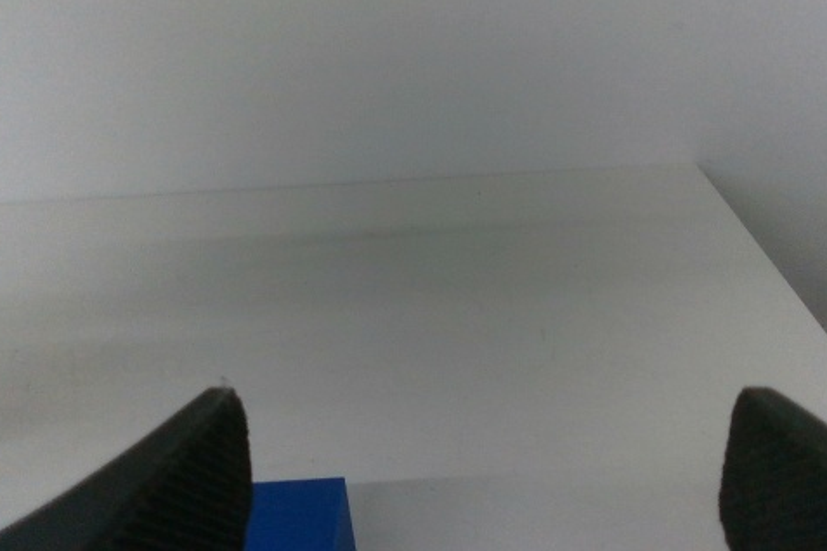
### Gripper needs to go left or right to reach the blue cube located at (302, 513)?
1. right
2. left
2. left

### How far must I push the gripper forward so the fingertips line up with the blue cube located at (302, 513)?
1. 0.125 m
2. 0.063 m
1. 0.125 m

